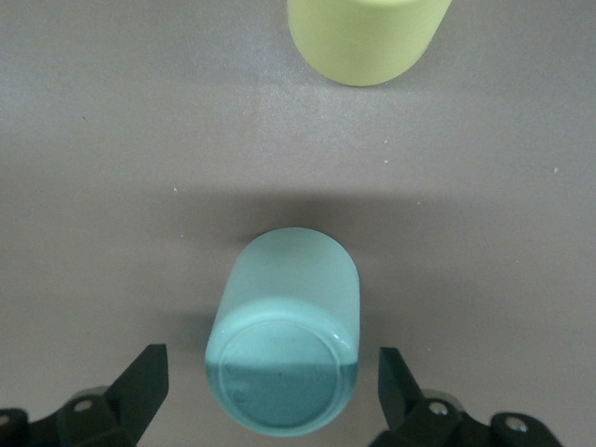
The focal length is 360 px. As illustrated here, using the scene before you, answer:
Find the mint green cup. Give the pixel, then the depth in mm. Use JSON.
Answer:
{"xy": [289, 317], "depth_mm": 122}

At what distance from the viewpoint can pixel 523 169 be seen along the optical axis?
18.8 cm

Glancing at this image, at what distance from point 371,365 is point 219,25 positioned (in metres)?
0.207

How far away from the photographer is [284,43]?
0.183 m

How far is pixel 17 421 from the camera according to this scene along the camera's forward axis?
0.102m

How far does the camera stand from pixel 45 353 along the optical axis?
226 mm

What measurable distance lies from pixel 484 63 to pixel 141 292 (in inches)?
8.92

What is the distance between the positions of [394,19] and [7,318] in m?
0.269

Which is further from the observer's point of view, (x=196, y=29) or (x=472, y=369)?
(x=472, y=369)

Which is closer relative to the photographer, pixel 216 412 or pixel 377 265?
pixel 377 265

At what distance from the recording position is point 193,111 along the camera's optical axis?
192 mm

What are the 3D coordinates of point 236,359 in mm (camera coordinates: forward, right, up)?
(126, -22, -47)

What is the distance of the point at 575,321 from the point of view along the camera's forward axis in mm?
202

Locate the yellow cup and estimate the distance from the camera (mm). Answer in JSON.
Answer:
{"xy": [367, 37], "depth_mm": 131}

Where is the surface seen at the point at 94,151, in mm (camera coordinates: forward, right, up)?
(200, -115, 41)

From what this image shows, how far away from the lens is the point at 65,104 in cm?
19.6

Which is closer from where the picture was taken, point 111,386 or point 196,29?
point 111,386

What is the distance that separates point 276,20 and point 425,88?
0.083 metres

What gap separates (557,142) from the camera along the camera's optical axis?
184 mm
